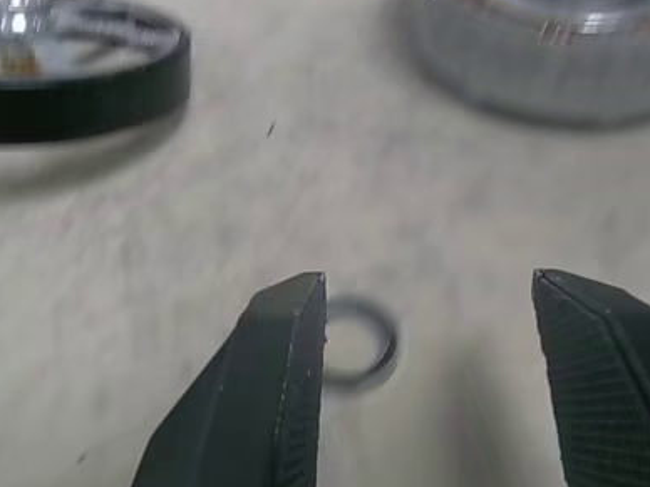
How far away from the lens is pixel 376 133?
6.79 inches

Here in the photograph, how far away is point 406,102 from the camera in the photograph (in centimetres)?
18.2

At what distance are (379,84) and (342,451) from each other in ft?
0.372

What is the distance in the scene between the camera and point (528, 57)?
158 millimetres

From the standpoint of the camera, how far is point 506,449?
0.104 m

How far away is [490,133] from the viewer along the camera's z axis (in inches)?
6.79

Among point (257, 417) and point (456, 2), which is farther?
point (456, 2)

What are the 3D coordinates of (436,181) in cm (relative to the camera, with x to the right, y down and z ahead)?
(2.7, -1.5, 15.9)

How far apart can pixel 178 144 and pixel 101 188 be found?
0.073 ft

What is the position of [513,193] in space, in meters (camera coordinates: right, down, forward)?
(0.045, -0.012, 0.155)

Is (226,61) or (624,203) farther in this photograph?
(226,61)

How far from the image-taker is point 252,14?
0.215 m

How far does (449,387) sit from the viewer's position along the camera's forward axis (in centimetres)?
11.5

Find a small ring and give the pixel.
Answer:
(361, 342)

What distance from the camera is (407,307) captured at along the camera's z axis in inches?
5.11

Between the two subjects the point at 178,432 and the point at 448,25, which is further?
the point at 448,25

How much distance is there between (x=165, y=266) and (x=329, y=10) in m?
0.116

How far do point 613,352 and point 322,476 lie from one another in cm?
5.2
